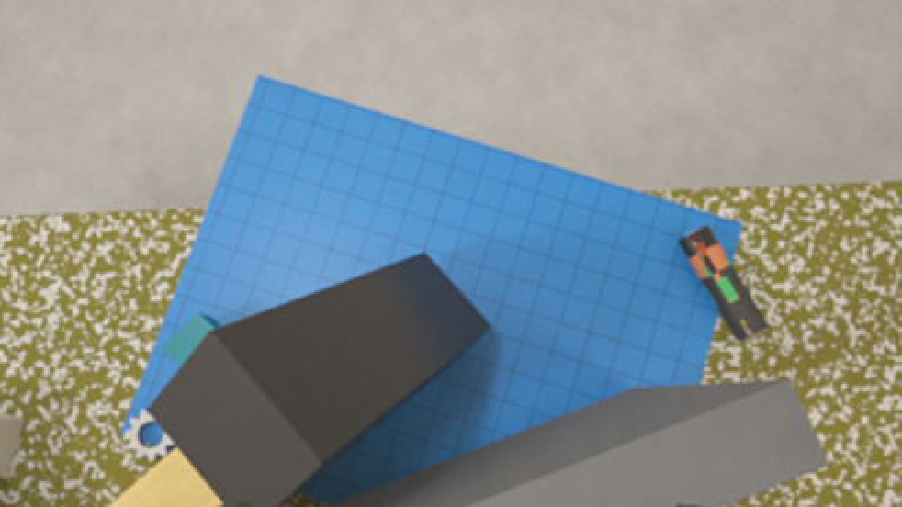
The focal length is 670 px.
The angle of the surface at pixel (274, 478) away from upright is 59 deg.
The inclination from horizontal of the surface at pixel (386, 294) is 59 deg.
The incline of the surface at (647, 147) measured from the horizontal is 0 deg.
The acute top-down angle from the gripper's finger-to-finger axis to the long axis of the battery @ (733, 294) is 62 deg.
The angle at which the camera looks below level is 78 deg.
